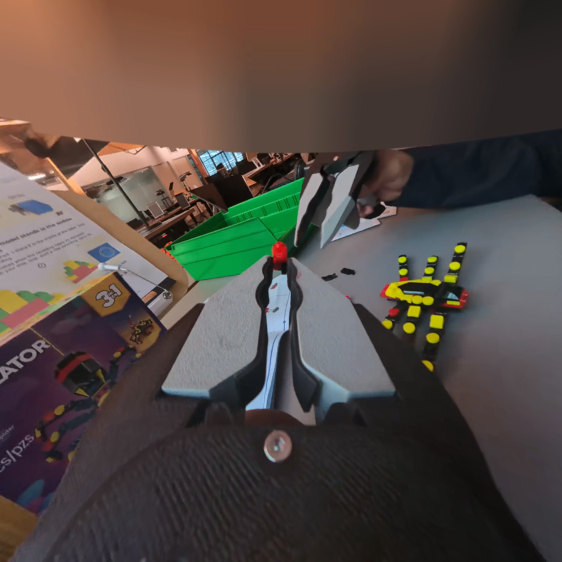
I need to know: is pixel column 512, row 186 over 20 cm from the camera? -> Yes.
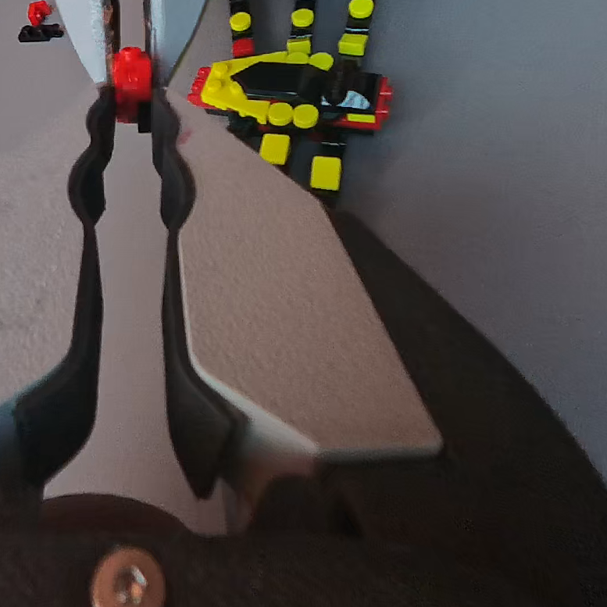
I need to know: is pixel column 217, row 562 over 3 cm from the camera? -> Yes.
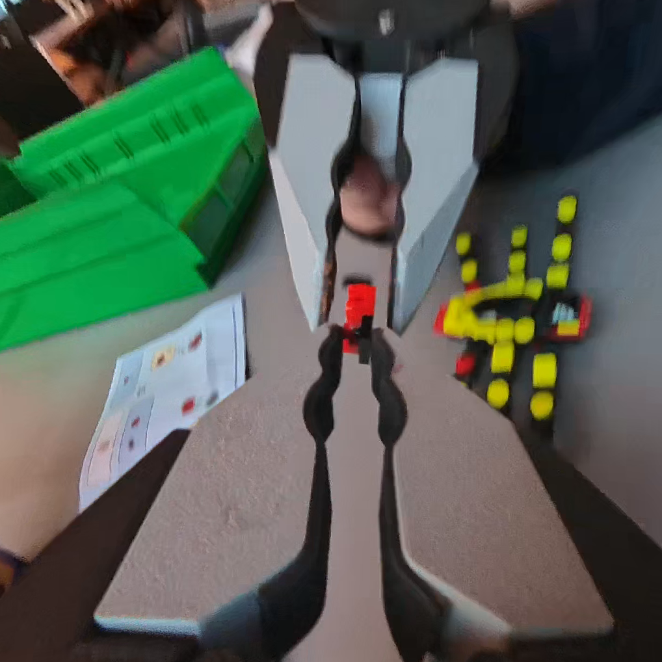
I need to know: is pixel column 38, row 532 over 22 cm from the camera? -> Yes.
